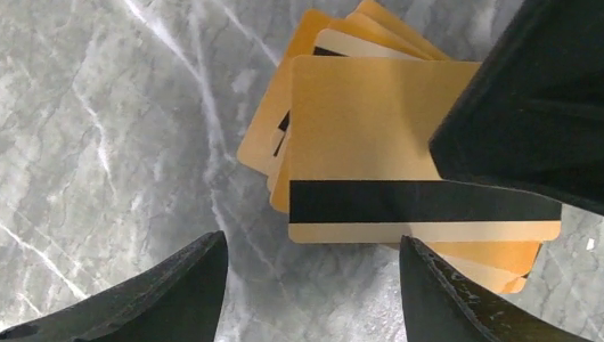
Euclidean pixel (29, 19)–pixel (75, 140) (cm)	3.8
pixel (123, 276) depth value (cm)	16.3
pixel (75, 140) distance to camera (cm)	15.8
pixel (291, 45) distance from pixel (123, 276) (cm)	9.2
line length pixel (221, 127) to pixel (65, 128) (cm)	4.8
